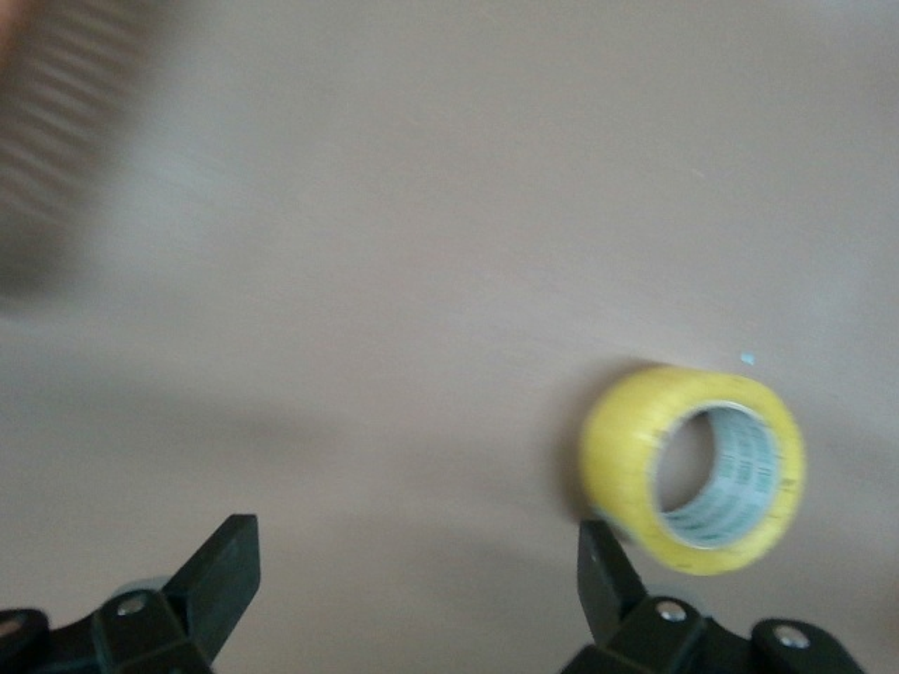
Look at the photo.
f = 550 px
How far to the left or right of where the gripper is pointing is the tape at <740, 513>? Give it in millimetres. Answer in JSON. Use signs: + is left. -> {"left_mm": -175}
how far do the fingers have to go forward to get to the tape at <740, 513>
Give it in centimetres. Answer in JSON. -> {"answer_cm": 14.2}
